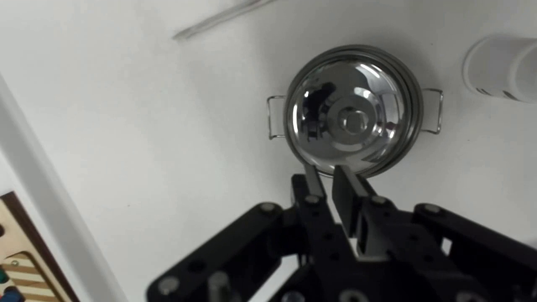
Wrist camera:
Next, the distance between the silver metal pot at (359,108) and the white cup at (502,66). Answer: 94 millimetres.
